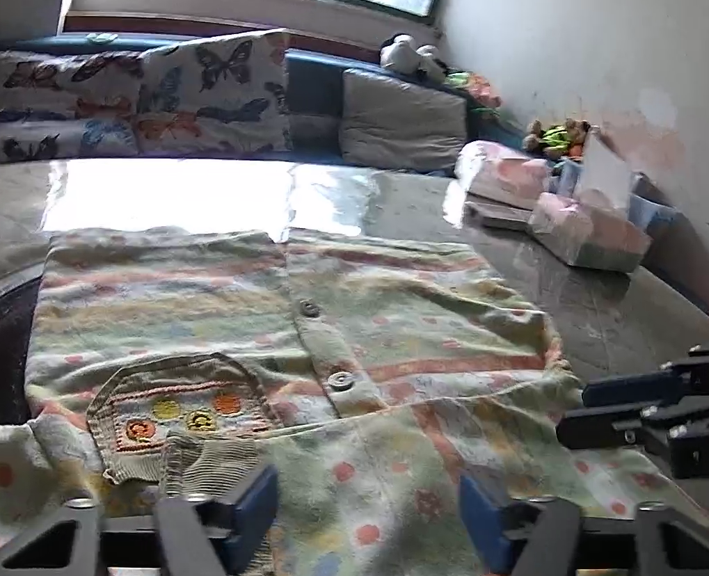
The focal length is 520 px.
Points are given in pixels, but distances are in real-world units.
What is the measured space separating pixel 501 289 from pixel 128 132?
5.122 ft

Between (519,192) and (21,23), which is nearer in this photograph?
(519,192)

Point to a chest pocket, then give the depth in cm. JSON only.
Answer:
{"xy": [179, 412], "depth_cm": 21.7}

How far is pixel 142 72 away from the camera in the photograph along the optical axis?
159.8 centimetres

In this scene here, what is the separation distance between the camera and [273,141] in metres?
1.873

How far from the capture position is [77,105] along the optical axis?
4.920ft

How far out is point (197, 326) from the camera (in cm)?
28.1

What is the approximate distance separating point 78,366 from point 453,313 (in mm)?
241

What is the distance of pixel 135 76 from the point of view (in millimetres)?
1589

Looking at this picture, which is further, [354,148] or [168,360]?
[354,148]

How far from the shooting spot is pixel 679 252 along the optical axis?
5.525ft

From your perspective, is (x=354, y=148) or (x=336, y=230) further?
(x=354, y=148)

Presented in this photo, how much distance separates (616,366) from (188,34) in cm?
231.3

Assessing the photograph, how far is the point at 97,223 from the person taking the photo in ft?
1.187

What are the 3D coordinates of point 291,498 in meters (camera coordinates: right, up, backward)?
(-0.024, -0.078, -0.181)

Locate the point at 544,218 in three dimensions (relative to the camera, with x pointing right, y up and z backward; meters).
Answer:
(0.212, 0.082, -0.552)

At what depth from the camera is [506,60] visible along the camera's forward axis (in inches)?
95.61

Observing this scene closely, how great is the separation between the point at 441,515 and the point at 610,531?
4.17 inches
